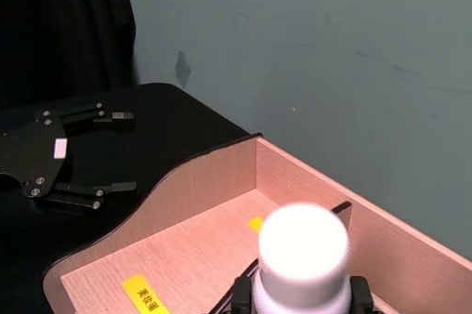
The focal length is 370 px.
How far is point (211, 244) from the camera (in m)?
0.282
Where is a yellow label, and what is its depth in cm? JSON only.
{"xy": [149, 304], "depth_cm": 23.4}
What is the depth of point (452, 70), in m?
0.336
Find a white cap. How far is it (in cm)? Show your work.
Position in the image: (303, 238)
Endpoints: (304, 203), (304, 306)
Size in pixels = 306 − 203 = 103 px
Physical size ≈ 3.8 cm
Distance = focal length × physical size / size in pixels = 370 × 3.8 / 103 = 13.7 cm
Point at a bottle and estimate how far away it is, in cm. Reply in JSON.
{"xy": [301, 282], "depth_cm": 12.3}
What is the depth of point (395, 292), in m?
0.255
